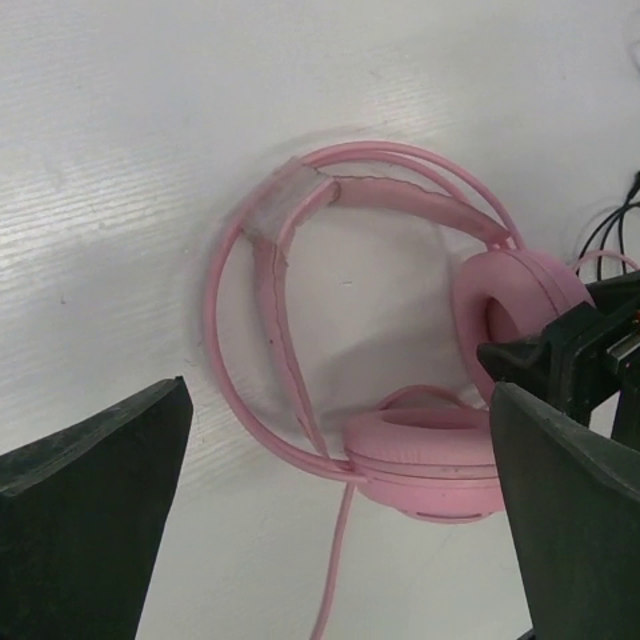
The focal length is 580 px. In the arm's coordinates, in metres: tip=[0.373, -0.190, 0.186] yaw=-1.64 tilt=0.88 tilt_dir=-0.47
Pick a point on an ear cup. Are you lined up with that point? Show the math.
Ear cup: at (519, 287)
Spot straight below the gripper: (218, 327)
Gap right in the image ≈ 0.143 m
Gap up in the image ≈ 0.022 m
Image right, in the arm's axes = (cos(yaw), sin(yaw)) = (cos(-1.64), sin(-1.64)) = (-0.069, -0.998)
Image up, in the arm's axes = (-sin(yaw), cos(yaw)) = (0.998, -0.069)
Move = gap right × image right + gap up × image up = 0.143 × (-0.069, -0.998) + 0.022 × (0.998, -0.069) = (0.012, -0.144) m
New position = tip + move = (0.373, -0.190) + (0.012, -0.144) = (0.385, -0.334) m
Distance to move = √(0.012² + (-0.144)²) = 0.144 m
Lined up (within 0.02 m)? 0.144 ≥ 0.02, so no
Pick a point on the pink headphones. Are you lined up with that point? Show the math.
Pink headphones: at (420, 467)
Spot straight below the gripper: (218, 327)
Gap right in the image ≈ 0.078 m
Gap up in the image ≈ -0.062 m
Image right, in the arm's axes = (cos(yaw), sin(yaw)) = (cos(-1.64), sin(-1.64)) = (-0.069, -0.998)
Image up, in the arm's axes = (-sin(yaw), cos(yaw)) = (0.998, -0.069)
Move = gap right × image right + gap up × image up = 0.078 × (-0.069, -0.998) + (-0.062) × (0.998, -0.069) = (-0.067, -0.074) m
New position = tip + move = (0.373, -0.190) + (-0.067, -0.074) = (0.306, -0.264) m
Distance to move = √((-0.067)² + (-0.074)²) = 0.100 m
Lined up (within 0.02 m)? 0.100 ≥ 0.02, so no
